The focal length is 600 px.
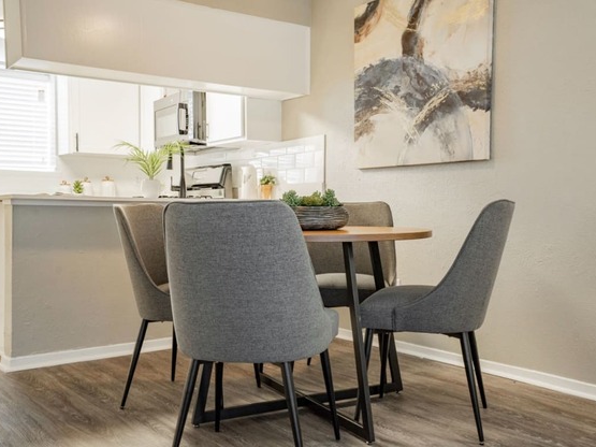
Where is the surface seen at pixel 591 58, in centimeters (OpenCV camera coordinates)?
(129, -72, 265)

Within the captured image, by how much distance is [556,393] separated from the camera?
8.99 feet

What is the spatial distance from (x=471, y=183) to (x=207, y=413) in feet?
5.88

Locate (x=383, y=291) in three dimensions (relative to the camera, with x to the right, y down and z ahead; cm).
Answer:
(35, 27, 243)

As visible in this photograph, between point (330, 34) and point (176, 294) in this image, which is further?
point (330, 34)

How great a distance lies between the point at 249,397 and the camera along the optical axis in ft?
8.83

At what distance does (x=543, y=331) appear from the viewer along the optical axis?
2858 millimetres

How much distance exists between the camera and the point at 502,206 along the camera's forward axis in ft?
7.03

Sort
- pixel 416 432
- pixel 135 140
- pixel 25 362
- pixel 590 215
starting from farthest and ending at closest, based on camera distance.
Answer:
pixel 135 140 → pixel 25 362 → pixel 590 215 → pixel 416 432

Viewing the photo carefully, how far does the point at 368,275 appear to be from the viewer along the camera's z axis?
3014 millimetres

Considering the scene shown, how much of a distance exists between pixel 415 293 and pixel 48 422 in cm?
151

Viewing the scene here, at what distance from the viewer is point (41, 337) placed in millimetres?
3282

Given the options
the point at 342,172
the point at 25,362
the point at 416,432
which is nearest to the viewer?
the point at 416,432

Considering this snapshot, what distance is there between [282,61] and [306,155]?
67 cm

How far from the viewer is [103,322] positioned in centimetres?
349

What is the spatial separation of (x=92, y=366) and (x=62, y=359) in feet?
0.68

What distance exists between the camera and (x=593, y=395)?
2652 mm

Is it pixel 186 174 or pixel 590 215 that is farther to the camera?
pixel 186 174

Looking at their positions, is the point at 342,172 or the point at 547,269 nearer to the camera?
the point at 547,269

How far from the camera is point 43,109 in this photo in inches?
225

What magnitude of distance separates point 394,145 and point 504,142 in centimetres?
74

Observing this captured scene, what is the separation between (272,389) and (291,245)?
1.25 metres

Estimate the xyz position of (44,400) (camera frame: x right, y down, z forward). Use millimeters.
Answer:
(-1104, 769, 2640)
